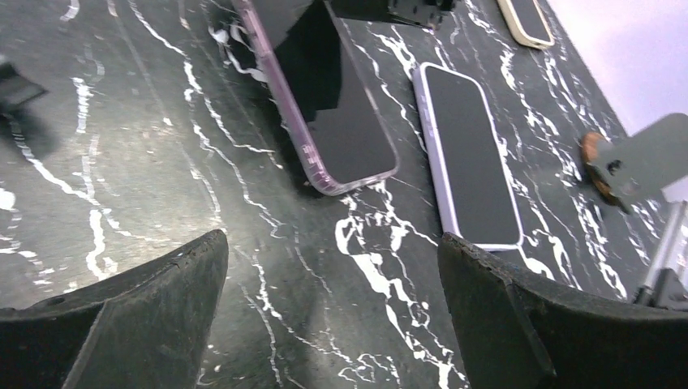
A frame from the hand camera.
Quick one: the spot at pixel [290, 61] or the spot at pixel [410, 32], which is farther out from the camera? The spot at pixel [410, 32].
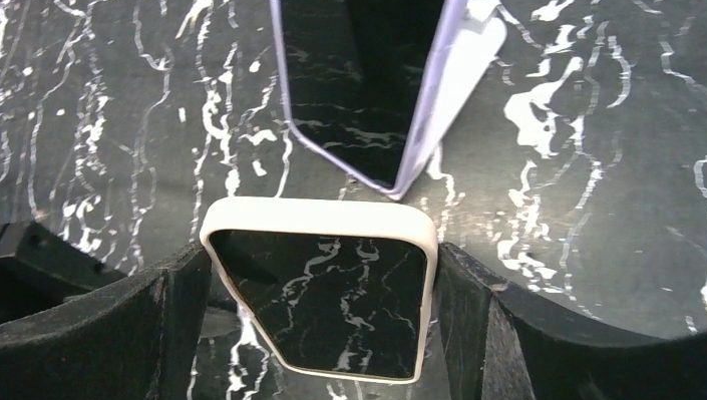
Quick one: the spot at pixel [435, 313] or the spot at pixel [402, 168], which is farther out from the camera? The spot at pixel [435, 313].
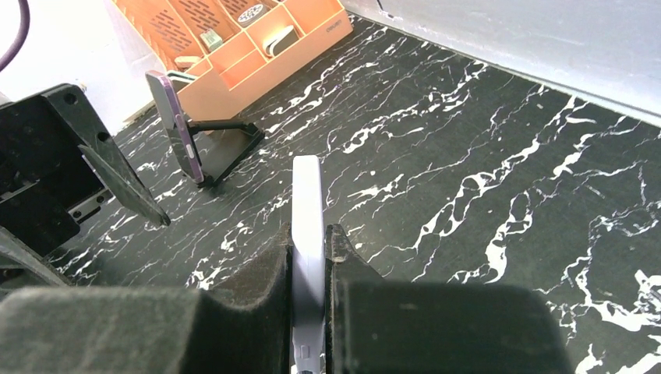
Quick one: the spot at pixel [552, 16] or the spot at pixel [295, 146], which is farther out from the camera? The spot at pixel [295, 146].
